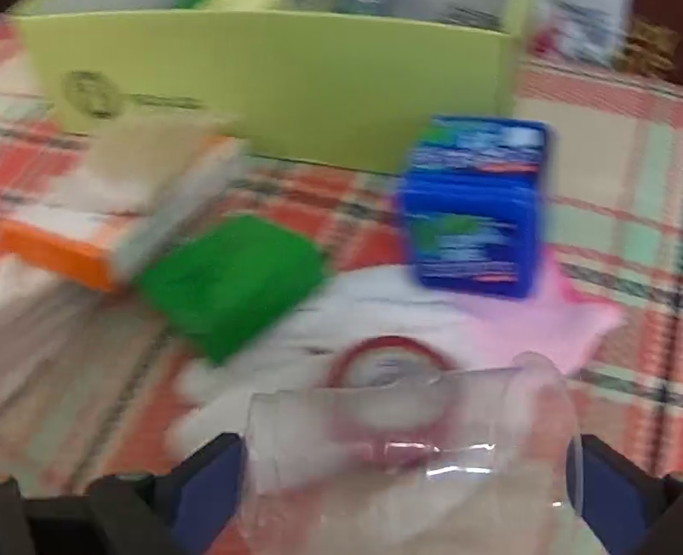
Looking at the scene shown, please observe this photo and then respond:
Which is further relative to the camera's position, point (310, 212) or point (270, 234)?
point (310, 212)

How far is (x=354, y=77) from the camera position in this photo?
27.4 cm

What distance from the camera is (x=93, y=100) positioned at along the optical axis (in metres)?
0.343

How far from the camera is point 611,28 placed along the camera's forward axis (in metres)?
0.358

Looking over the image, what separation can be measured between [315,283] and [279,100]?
10.4 cm

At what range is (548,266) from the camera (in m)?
0.264

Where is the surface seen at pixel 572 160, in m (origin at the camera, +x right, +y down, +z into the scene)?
(0.120, -0.062, 0.313)

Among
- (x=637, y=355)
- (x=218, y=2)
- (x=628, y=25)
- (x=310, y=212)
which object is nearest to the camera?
(x=637, y=355)

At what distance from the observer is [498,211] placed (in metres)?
0.223

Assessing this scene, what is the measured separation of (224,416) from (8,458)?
10.1cm

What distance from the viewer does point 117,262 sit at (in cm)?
24.6

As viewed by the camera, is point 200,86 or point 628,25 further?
point 628,25

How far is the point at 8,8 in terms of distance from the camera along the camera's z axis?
57.0 centimetres

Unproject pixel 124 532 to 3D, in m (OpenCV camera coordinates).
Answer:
(-0.029, 0.033, 0.075)

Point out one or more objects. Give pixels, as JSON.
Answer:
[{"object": "clear plastic cup", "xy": [412, 454]}]

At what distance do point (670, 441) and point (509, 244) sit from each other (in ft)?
0.324

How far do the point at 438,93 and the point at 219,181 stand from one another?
116mm

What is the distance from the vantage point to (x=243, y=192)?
32.0cm
